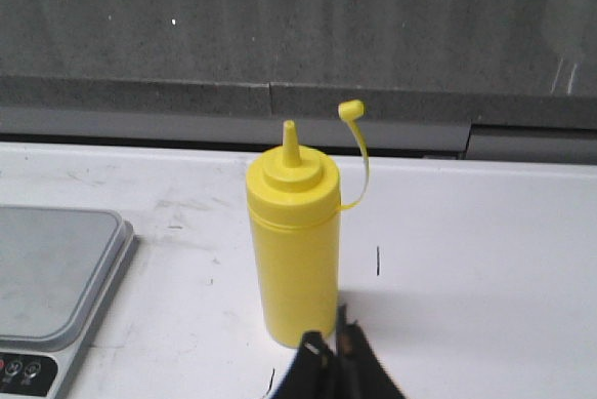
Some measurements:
Is the bottle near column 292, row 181 further left than the gripper is?
yes
Compute the distance along the gripper's forward axis from the finger tips to the bottle. Use centimetres. Tell me briefly.
The bottle: 19.3 cm.
